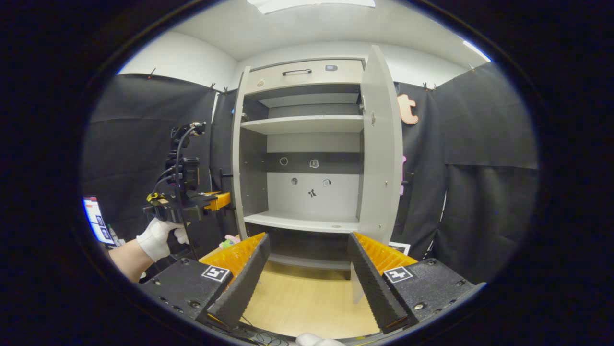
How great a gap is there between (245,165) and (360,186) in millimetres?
560

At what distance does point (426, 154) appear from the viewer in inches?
34.68

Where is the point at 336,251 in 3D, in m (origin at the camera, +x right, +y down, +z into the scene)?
(0.150, 0.447, 0.722)

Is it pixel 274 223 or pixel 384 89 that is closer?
pixel 384 89

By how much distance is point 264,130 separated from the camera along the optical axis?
0.694 meters

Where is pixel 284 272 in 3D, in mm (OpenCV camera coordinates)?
(-132, 609, 702)

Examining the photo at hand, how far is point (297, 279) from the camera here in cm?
65.0

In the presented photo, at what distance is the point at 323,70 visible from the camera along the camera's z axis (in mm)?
462

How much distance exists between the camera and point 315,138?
82.7 centimetres

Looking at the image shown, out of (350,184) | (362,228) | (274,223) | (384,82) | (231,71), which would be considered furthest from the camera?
(231,71)

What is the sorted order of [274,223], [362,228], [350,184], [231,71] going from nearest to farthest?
[362,228] → [274,223] → [350,184] → [231,71]

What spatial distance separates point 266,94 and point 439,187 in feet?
4.358

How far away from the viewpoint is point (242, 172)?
0.626m

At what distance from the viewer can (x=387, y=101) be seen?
208mm

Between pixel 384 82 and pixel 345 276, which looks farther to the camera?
pixel 345 276

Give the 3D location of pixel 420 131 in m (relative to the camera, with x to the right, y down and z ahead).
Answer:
(0.835, -0.376, 0.873)

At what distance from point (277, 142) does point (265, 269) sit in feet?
2.793

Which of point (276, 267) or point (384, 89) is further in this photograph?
point (276, 267)

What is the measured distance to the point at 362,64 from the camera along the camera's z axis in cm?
42.5

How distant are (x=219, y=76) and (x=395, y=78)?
5.345 feet

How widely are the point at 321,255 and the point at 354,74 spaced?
933mm

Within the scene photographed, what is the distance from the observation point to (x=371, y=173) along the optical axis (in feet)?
1.258

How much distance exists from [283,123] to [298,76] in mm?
233
